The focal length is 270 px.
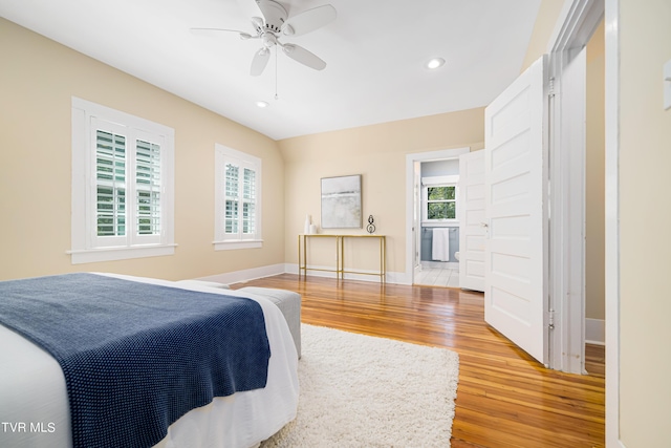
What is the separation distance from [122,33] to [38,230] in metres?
1.96

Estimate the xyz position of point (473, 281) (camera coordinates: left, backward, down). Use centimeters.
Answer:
(-206, -405, 86)

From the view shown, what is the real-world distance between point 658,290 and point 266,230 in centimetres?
511

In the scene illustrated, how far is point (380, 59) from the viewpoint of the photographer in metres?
2.79

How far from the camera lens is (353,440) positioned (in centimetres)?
118

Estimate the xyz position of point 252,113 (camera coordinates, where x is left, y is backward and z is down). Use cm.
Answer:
(130, -423, -172)

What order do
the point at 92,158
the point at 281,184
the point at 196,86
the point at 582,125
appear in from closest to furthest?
the point at 582,125 → the point at 92,158 → the point at 196,86 → the point at 281,184

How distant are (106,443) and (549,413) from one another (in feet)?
6.09

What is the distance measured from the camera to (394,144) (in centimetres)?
466

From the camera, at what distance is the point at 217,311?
3.55ft

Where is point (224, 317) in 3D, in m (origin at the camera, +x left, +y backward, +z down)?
(0.44, -1.07, 0.37)

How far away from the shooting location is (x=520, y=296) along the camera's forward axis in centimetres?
207

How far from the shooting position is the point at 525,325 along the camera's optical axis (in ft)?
6.61

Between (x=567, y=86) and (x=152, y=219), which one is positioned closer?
(x=567, y=86)

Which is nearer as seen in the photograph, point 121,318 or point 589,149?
point 121,318

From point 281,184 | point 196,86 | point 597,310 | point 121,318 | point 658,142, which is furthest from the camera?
point 281,184

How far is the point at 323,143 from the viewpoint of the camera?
5113 mm

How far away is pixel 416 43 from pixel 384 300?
2892 mm

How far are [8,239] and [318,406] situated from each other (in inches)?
116

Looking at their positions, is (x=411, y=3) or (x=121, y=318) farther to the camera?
(x=411, y=3)

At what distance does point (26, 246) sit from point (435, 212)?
6.97 metres

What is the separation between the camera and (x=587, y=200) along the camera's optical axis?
7.64ft

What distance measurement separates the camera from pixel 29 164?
2.42m
